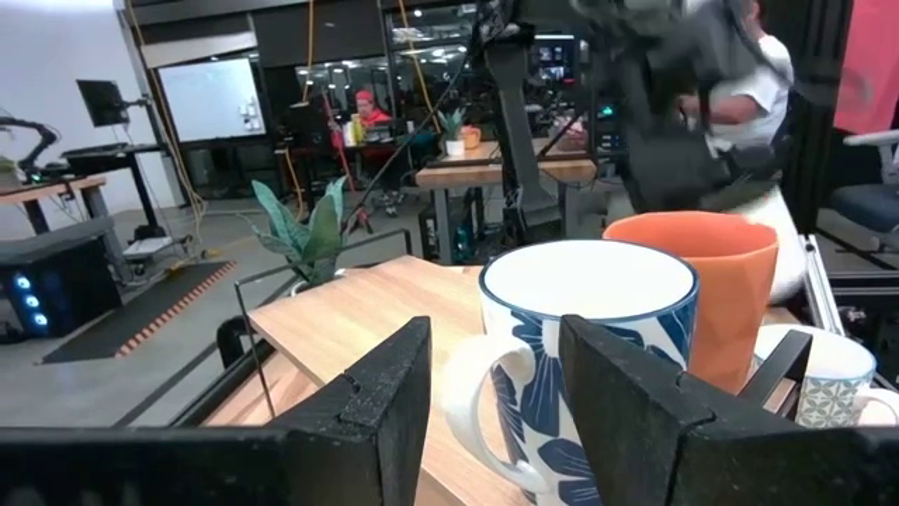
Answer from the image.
Estimate from the photo: is the orange mug near (728, 300) more than 10 centimetres from the gripper's fingertips in a straight line?
A) No
B) Yes
=> B
Quick one: left or right to line the gripper up with the blue-flowered mug near (613, 281)?
A) right
B) left
=> A
